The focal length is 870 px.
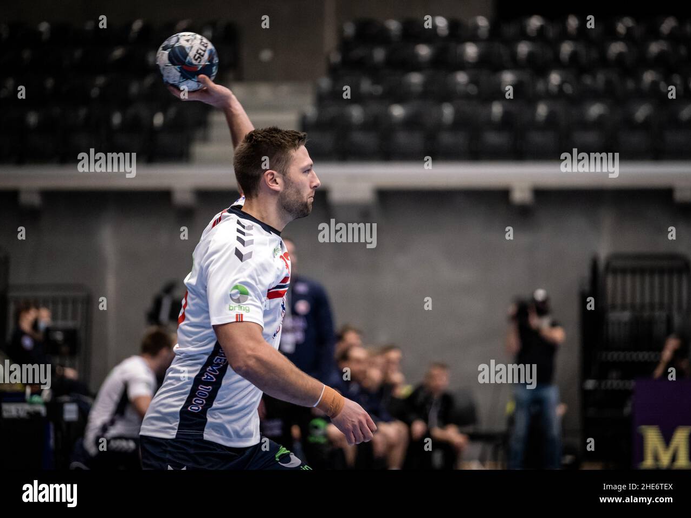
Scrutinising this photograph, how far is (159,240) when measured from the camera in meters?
11.1

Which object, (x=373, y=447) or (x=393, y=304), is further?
(x=393, y=304)

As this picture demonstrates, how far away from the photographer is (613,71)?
37.7 ft

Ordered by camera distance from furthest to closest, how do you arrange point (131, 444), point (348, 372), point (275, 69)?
1. point (275, 69)
2. point (348, 372)
3. point (131, 444)

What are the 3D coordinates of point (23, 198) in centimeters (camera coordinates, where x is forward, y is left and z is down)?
(1089, 404, -76)

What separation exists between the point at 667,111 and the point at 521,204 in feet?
7.04

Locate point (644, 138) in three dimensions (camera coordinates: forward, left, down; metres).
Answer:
(10.43, -3.59, -1.45)

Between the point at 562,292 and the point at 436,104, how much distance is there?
2.87m

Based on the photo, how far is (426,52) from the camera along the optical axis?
39.4 feet

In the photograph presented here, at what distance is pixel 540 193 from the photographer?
10.8 metres

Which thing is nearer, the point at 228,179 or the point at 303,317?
the point at 303,317

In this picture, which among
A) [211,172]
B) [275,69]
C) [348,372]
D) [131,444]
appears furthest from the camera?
[275,69]

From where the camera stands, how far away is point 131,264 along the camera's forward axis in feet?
36.4

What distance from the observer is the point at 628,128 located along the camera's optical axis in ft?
34.7

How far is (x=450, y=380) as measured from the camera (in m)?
10.8

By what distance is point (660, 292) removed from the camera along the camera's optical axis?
1006cm

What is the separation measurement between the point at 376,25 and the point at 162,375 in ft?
25.9

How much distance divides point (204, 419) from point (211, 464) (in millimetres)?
148

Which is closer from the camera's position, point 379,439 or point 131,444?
point 131,444

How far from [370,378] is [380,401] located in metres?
0.59

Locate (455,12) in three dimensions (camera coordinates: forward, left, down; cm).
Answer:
(1382, -175, -393)

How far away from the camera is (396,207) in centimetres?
1105

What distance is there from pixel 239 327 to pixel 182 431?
457 mm
